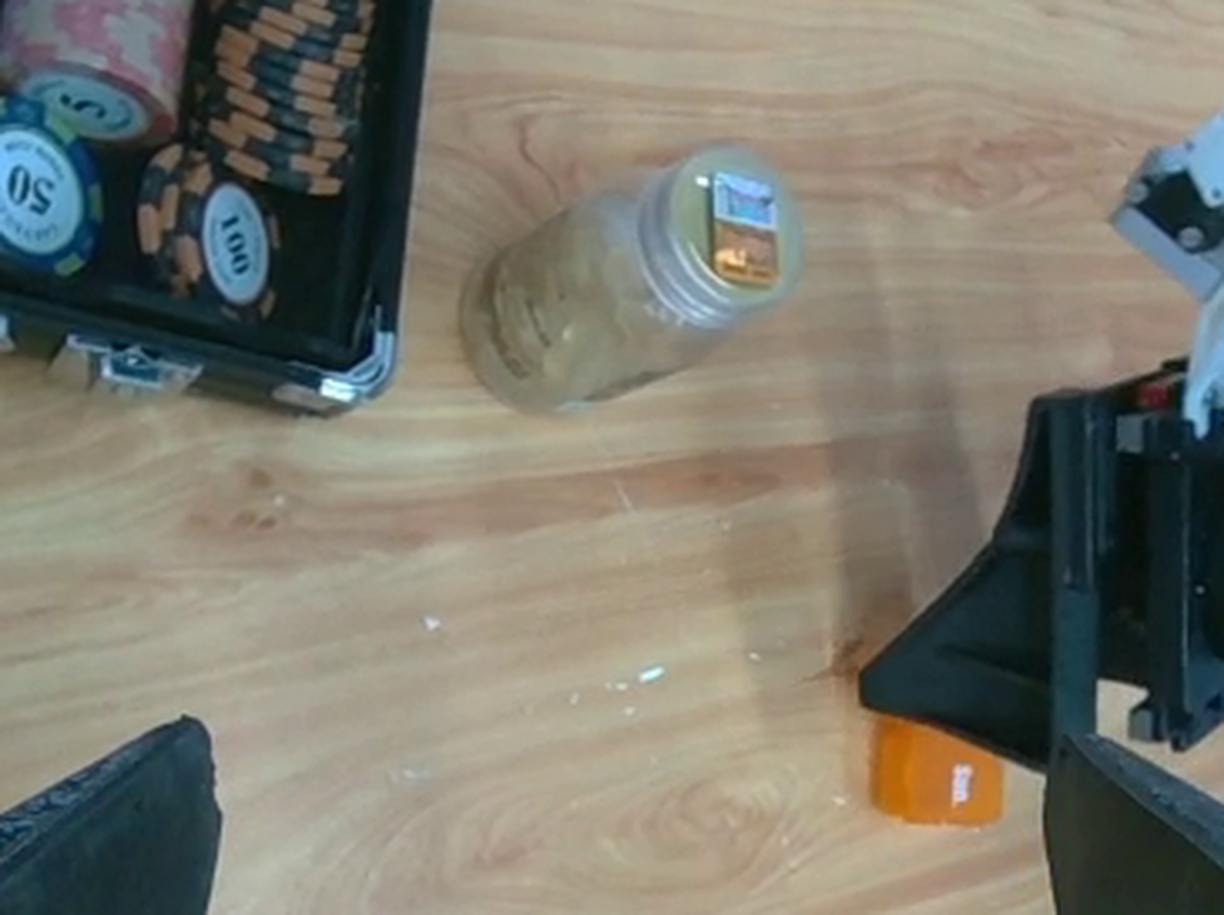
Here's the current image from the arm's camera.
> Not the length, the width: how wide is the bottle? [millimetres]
~45 millimeters
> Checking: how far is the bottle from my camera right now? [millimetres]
~332 millimeters
